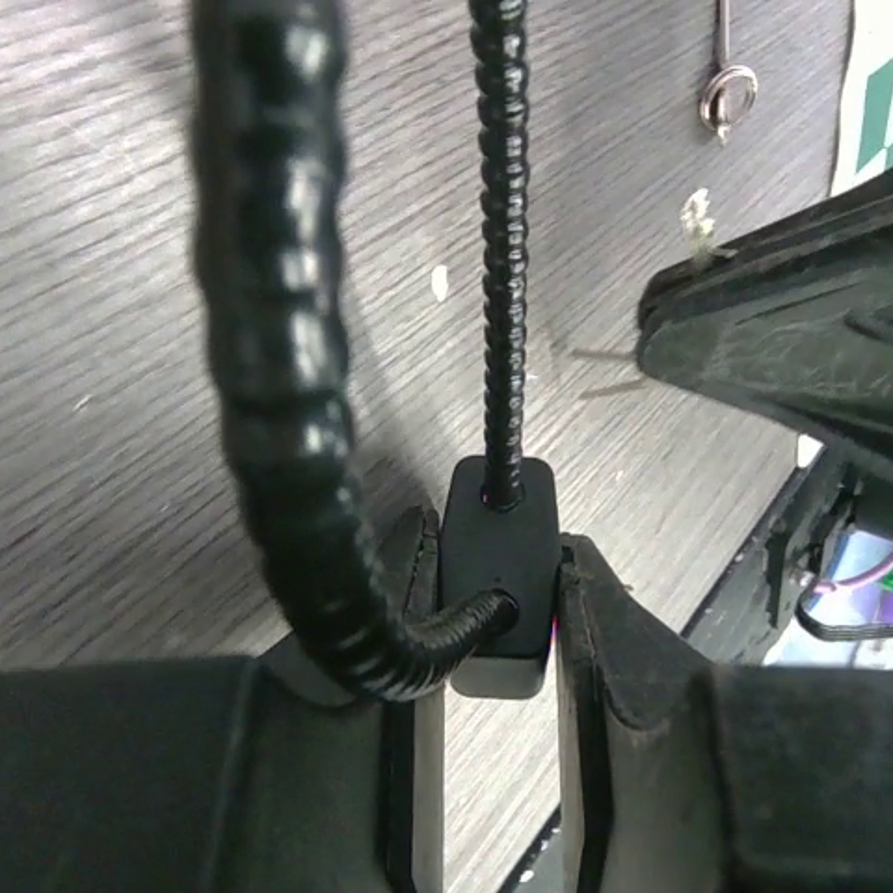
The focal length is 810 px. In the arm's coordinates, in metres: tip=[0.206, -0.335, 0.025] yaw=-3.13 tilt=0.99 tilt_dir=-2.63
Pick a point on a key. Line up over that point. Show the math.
Key: pixel (732, 88)
Where the gripper would land: (440, 518)
Offset right in the image ≈ 0.099 m
Offset up in the image ≈ 0.075 m
Image right, in the arm's axes = (cos(yaw), sin(yaw)) = (cos(-3.13), sin(-3.13)) = (-1.000, -0.012)
Image up, in the arm's axes = (-sin(yaw), cos(yaw)) = (0.012, -1.000)
Move = offset right × image right + offset up × image up = 0.099 × (-1.000, -0.012) + 0.075 × (0.012, -1.000) = (-0.098, -0.076) m
Goal = tip + move = (0.206, -0.335) + (-0.098, -0.076) = (0.108, -0.411) m
Distance to move = √((-0.098)² + (-0.076)²) = 0.124 m
Lined up to begin with (within 0.02 m)? 0.124 ≥ 0.02, so no
